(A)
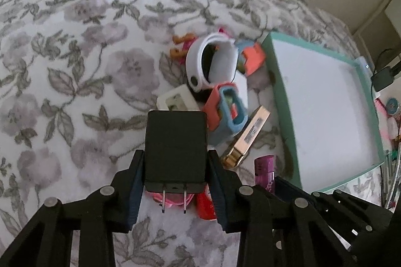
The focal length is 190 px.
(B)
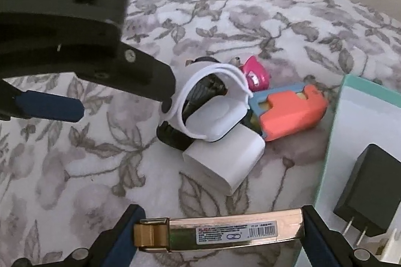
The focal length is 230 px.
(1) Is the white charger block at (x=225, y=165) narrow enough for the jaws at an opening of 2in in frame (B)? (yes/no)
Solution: yes
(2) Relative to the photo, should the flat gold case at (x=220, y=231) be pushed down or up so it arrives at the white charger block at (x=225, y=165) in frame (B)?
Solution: up
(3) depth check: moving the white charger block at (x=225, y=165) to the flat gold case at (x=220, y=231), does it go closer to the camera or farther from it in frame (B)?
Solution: closer
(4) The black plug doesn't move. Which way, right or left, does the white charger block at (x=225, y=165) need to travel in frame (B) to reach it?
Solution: right
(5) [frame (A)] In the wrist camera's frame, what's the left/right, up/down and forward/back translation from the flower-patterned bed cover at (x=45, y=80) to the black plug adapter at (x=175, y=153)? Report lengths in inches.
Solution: 6.6in to the right, 2.5in down, 3.5in back
